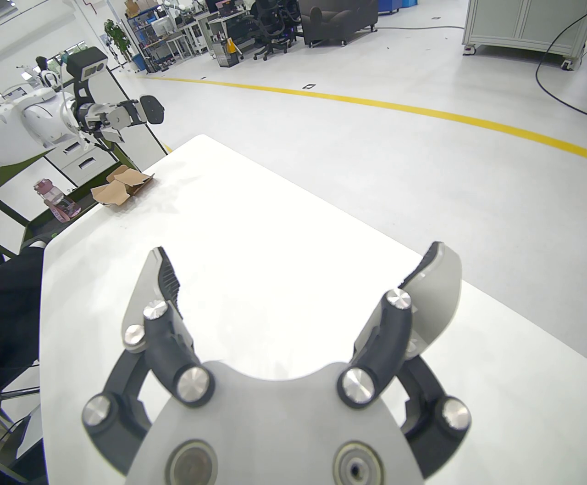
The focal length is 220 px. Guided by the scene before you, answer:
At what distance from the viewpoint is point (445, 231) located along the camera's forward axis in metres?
0.97

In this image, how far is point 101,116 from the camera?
39.3 centimetres

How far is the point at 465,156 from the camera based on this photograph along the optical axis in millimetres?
1214

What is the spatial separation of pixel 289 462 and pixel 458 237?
1173mm

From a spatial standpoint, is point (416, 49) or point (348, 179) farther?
point (416, 49)

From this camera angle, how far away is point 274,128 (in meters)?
1.90

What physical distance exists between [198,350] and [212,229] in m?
0.22

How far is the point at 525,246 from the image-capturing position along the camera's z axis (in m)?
0.84

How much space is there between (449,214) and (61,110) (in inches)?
54.63

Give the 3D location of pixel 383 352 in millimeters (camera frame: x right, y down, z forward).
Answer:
(28, 36, 62)

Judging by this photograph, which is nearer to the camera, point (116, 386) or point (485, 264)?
point (116, 386)

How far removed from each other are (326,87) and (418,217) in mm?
1807

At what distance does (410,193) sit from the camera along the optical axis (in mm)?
1155

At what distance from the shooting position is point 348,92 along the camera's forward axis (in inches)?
79.59

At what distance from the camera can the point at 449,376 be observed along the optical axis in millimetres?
212

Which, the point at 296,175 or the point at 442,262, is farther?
the point at 296,175

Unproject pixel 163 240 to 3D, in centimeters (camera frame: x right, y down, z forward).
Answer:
(-26.9, 2.3, 46.1)
